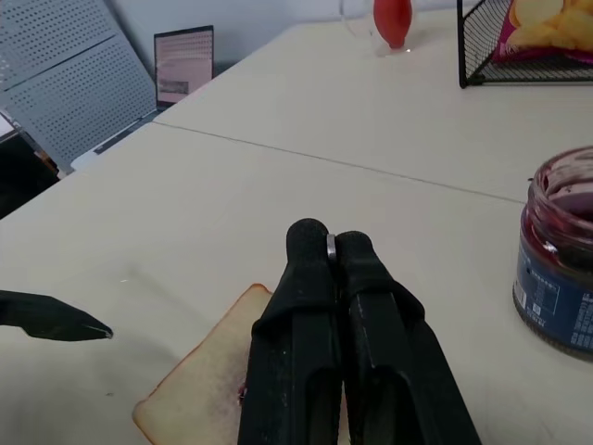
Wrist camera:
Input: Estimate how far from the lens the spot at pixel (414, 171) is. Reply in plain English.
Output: Along the camera's viewing axis, the spot at pixel (414, 171) is 30.3 cm out.
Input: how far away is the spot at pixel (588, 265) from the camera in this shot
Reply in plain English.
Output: The camera depth at the spot at pixel (588, 265) is 13.2 cm.
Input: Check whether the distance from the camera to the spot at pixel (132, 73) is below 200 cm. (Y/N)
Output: Y
